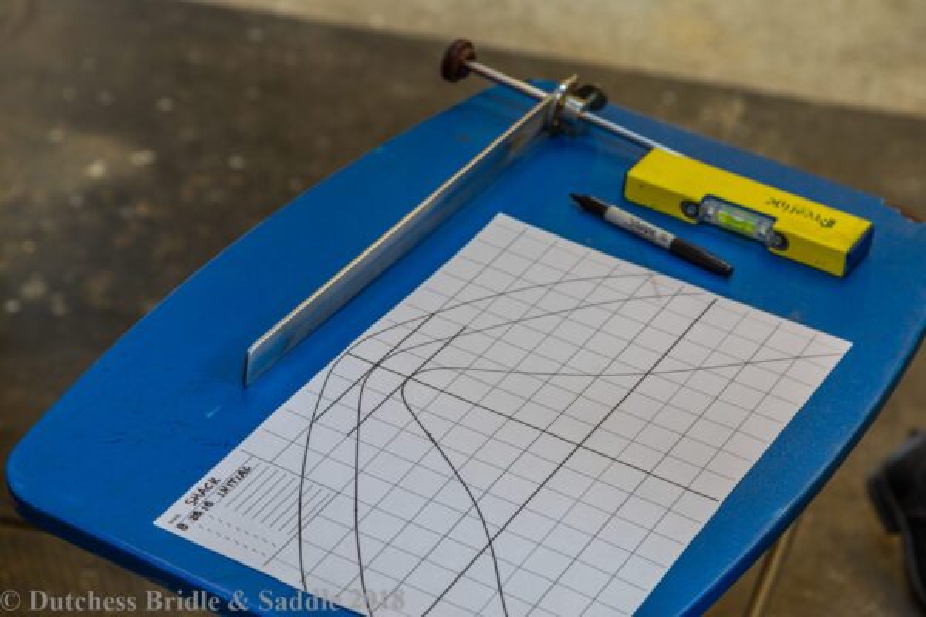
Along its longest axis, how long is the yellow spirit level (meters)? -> 0.19
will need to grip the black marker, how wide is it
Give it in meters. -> 0.01
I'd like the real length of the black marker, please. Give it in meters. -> 0.13
